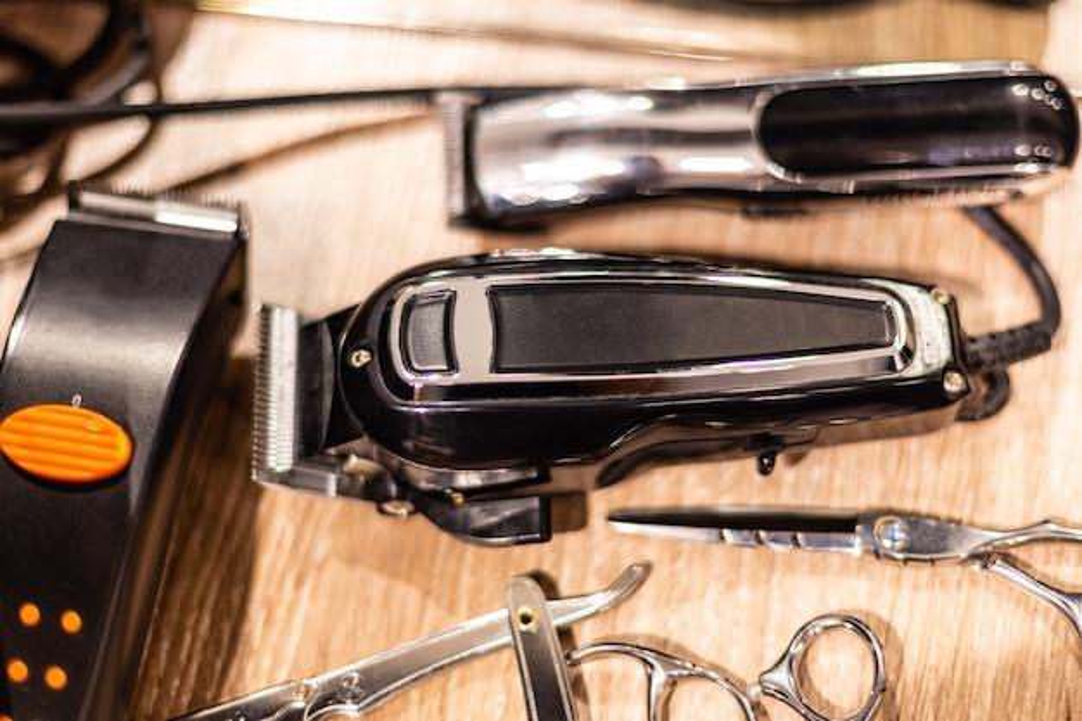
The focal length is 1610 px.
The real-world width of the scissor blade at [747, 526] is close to 0.01 m.
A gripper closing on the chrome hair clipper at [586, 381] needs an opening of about 0.05 m.
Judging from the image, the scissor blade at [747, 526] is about 0.06 m long.
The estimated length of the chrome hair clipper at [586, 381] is 0.16 m.
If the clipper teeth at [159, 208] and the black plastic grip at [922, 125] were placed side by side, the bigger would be the black plastic grip.
